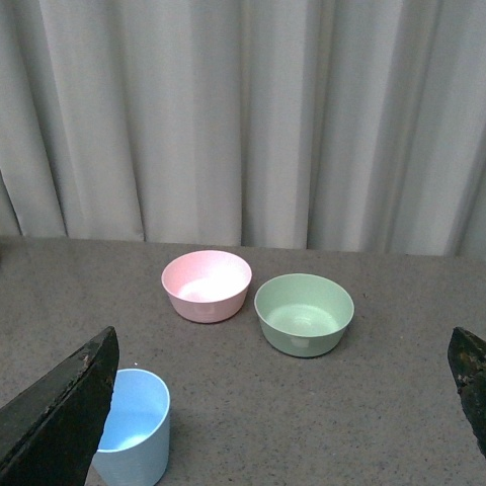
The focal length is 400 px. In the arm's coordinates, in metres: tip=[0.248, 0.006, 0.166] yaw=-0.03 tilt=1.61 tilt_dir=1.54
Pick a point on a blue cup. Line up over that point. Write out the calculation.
Blue cup: at (131, 458)
Going straight down, the gripper lands: below the image
Gap right in the image ≈ -0.096 m
Gap up in the image ≈ 0.112 m
Image right, in the arm's axes = (cos(yaw), sin(yaw)) = (cos(-0.03), sin(-0.03)) = (1.000, -0.030)
Image up, in the arm's axes = (-sin(yaw), cos(yaw)) = (0.030, 1.000)
Move = gap right × image right + gap up × image up = -0.096 × (1.000, -0.030) + 0.112 × (0.030, 1.000) = (-0.093, 0.115) m
Goal = tip + move = (0.248, 0.006) + (-0.093, 0.115) = (0.155, 0.121) m
Length of the move = √((-0.093)² + 0.115²) = 0.148 m
Lined up before moving (within 0.02 m)? 0.148 ≥ 0.02, so no
